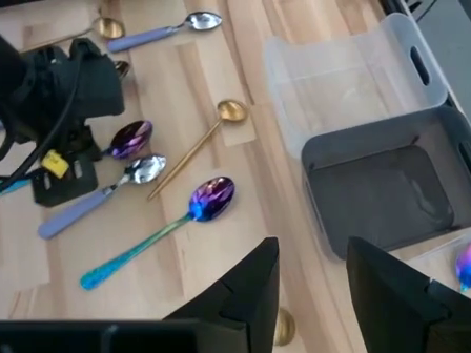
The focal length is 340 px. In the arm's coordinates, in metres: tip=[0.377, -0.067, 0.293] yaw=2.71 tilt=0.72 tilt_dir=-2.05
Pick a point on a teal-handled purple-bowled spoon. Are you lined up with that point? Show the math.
Teal-handled purple-bowled spoon: pixel (211, 195)
Going straight down, the gripper lands at: (282, 299)
Gap right in the image: about -0.084 m
Gap up in the image: about 0.112 m
Image right, in the arm's axes = (cos(yaw), sin(yaw)) = (cos(2.71), sin(2.71)) = (-0.908, 0.418)
Image up, in the arm's axes = (-sin(yaw), cos(yaw)) = (-0.418, -0.908)
Move = gap right * image right + gap up * image up = -0.084 * (-0.908, 0.418) + 0.112 * (-0.418, -0.908) = (0.029, -0.137) m
Goal = tip + move = (0.377, -0.067) + (0.029, -0.137) = (0.406, -0.204) m
Distance to move = sqrt(0.029^2 + (-0.137)^2) = 0.140 m
Lined up (within 0.02 m)? 0.140 >= 0.02, so no
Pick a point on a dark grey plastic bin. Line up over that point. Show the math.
Dark grey plastic bin: pixel (404, 187)
Going straight down, the gripper lands at: (282, 299)
Gap right in the image: about 0.155 m
Gap up in the image: about 0.139 m
Image right, in the arm's axes = (cos(yaw), sin(yaw)) = (cos(2.71), sin(2.71)) = (-0.908, 0.418)
Image up, in the arm's axes = (-sin(yaw), cos(yaw)) = (-0.418, -0.908)
Move = gap right * image right + gap up * image up = 0.155 * (-0.908, 0.418) + 0.139 * (-0.418, -0.908) = (-0.199, -0.061) m
Goal = tip + move = (0.377, -0.067) + (-0.199, -0.061) = (0.178, -0.128) m
Distance to move = sqrt((-0.199)^2 + (-0.061)^2) = 0.208 m
Lined up before moving (within 0.02 m)? 0.208 >= 0.02, so no
